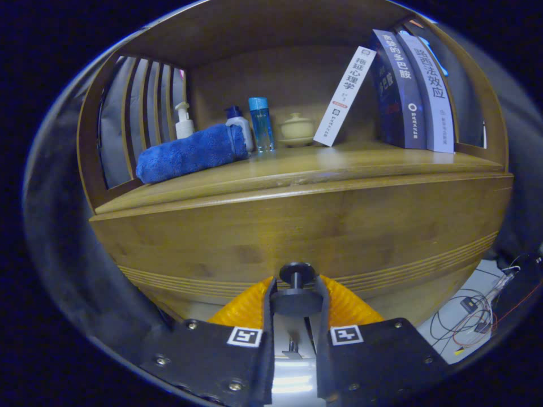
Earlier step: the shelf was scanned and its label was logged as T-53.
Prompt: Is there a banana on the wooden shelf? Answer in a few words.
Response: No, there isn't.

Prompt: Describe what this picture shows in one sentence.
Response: A gripper with orange-yellow fingers is in front of a wooden shelf holding a rolled blue towel, some bottles, a small lidded pot and several books.

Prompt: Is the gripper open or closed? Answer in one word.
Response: Open

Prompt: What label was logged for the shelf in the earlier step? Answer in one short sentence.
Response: The shelf's label was logged as T-53.

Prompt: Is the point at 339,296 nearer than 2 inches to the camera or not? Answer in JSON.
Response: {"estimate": false}

